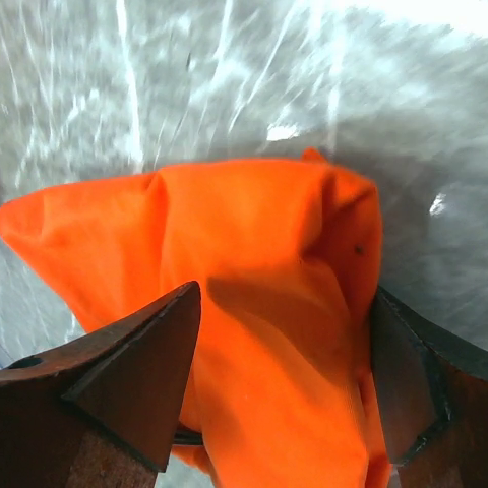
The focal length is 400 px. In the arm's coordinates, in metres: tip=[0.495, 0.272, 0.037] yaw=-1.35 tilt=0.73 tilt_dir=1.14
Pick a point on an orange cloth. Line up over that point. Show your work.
Orange cloth: pixel (278, 236)
Going straight down, the gripper lands at: (281, 291)
Error right in the picture: about 0.003 m
Error up in the picture: about 0.026 m
Picture right, in the arm's axes = (cos(yaw), sin(yaw)) = (cos(-1.35), sin(-1.35)) = (0.219, -0.976)
Picture up, in the arm's axes = (-sin(yaw), cos(yaw)) = (0.976, 0.219)
Move = error right * picture right + error up * picture up = 0.003 * (0.219, -0.976) + 0.026 * (0.976, 0.219) = (0.026, 0.003) m
Goal = tip + move = (0.495, 0.272) + (0.026, 0.003) = (0.521, 0.275) m
Distance to move = sqrt(0.026^2 + 0.003^2) = 0.026 m
Lined up already (within 0.02 m)? 0.026 >= 0.02, so no
